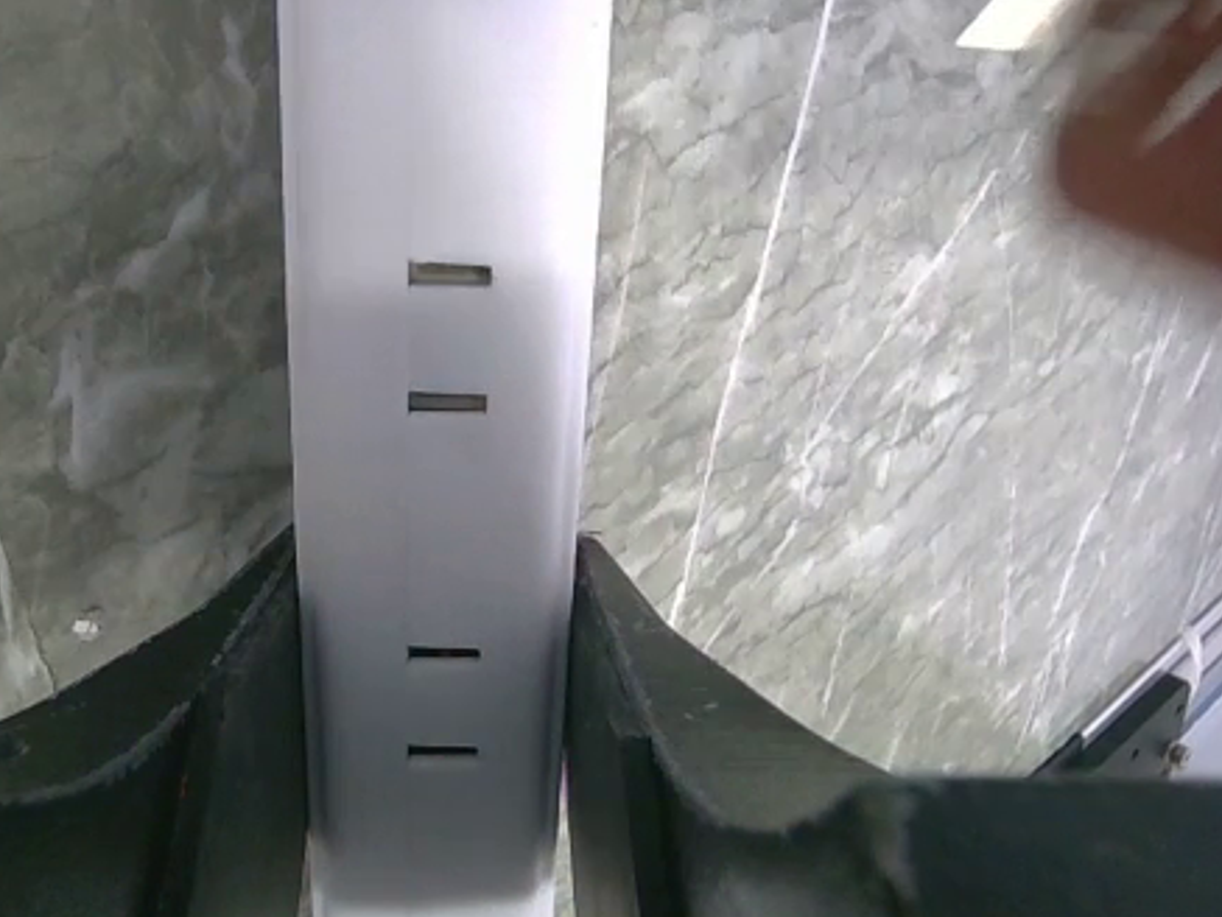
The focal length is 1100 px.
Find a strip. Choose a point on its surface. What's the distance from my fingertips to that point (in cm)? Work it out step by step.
Where the fingertips would meet: at (447, 556), depth ~ 14.9 cm
Strip: at (448, 311), depth ~ 10.5 cm
Forward = object depth - fingertip depth = 10.5 - 14.9 = -4.4 cm
Right of the fingertips ~ 0.2 cm
Down from the fingertips ~ -2.9 cm
Distance = sqrt(forward**2 + right**2 + down**2) = sqrt((-4.4)**2 + 0.2**2 + (-2.9)**2) = 5.3 cm
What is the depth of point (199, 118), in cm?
15.6
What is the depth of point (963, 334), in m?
0.30
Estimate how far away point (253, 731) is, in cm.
9.6
